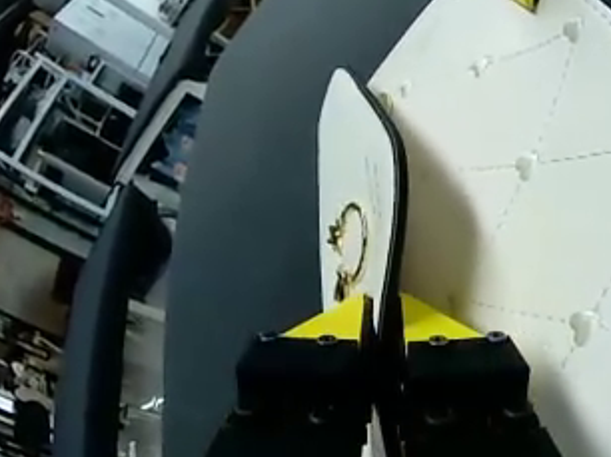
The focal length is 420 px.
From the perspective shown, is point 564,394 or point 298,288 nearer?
point 564,394

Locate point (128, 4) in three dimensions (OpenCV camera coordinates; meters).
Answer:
(-2.528, -2.828, 4.787)

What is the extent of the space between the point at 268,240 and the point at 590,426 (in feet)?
0.901

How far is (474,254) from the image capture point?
0.108m

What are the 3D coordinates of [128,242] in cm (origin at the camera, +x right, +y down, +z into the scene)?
(-47.5, 5.3, 106.9)

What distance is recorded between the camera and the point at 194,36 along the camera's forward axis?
4.956ft

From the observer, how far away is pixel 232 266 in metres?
0.361

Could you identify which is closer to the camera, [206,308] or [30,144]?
[206,308]

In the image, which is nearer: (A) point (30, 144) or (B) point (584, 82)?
(B) point (584, 82)

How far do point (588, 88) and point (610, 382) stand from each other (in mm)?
70

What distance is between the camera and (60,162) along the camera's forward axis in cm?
322.4

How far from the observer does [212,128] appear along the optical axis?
585 mm

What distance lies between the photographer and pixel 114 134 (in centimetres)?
399.0

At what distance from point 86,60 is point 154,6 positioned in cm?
133.8

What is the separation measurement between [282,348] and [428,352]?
0.030 metres

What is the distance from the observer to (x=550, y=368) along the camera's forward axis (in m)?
0.077

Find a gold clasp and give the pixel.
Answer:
(346, 242)

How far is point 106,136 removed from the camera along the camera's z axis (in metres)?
3.925
